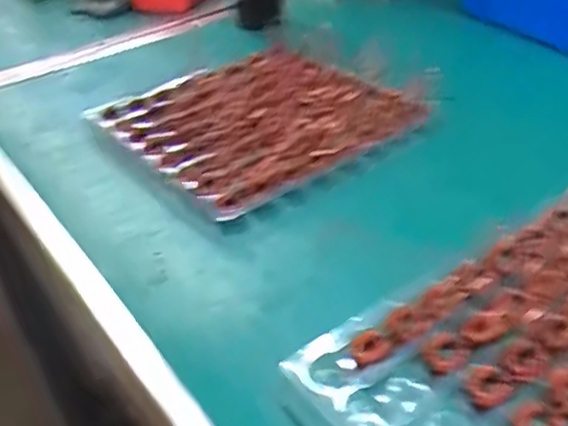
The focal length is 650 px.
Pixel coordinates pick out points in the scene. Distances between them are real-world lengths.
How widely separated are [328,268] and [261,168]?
135 millimetres

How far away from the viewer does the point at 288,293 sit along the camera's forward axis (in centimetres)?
48.9

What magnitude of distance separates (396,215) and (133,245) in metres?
0.232

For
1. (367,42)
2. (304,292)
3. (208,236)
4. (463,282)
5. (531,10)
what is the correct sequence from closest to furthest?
(463,282) → (304,292) → (208,236) → (367,42) → (531,10)

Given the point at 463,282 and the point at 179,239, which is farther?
the point at 179,239

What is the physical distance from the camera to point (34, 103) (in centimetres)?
81.1

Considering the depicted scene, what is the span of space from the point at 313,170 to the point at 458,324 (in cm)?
23.0

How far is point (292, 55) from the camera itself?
2.551 feet

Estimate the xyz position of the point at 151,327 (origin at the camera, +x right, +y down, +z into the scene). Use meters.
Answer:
(-0.099, 0.085, 0.482)

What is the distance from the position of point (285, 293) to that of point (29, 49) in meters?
0.641

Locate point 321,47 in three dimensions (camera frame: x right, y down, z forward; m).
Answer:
(0.044, -0.195, 0.763)

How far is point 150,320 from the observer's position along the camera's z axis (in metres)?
0.485

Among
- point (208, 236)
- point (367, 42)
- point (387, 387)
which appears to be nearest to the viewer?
point (387, 387)

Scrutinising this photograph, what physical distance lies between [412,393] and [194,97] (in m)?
0.451

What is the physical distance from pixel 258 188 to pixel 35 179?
237mm

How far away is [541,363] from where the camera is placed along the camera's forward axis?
0.392 m

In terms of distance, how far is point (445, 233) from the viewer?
591mm

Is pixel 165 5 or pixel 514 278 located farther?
pixel 165 5

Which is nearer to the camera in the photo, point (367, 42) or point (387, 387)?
point (387, 387)

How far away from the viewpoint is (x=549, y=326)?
1.346ft

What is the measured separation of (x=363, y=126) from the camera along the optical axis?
0.645m

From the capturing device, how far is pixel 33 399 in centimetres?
153.6

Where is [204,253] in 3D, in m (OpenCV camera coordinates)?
(-0.065, 0.033, 0.527)
